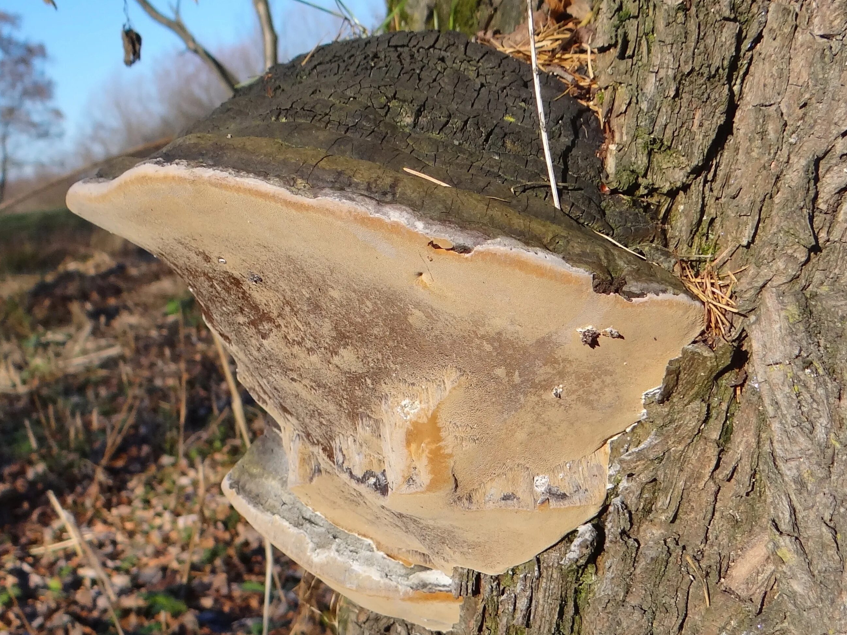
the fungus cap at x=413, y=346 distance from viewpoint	23.4 centimetres.
